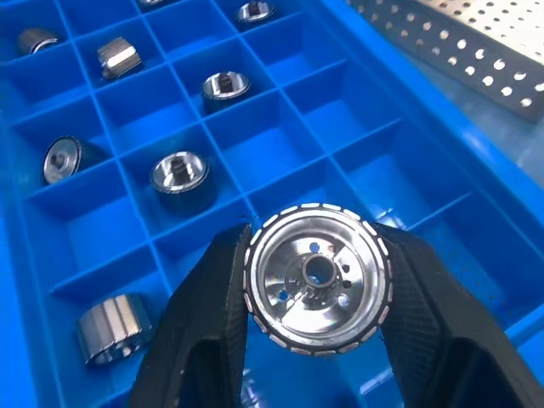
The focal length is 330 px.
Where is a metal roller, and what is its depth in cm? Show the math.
Pixel: (316, 275)
Edges: (318, 204), (318, 355)
Apparent span = 355 - 204 = 151 px
True span: about 3.7 cm
Distance from the camera = focal length * true span / apparent span = 330 * 3.7 / 151 = 8.1 cm
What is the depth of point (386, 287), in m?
0.080
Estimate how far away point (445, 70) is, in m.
0.268
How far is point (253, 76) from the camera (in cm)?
22.3
